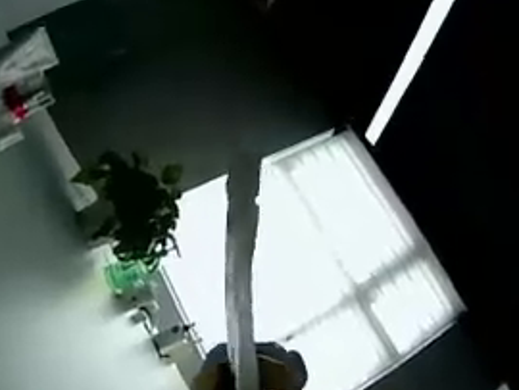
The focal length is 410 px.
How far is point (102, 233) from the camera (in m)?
1.125
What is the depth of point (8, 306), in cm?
43.1
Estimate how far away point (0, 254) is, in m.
0.476
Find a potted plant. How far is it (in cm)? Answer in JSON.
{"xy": [135, 212], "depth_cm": 118.7}
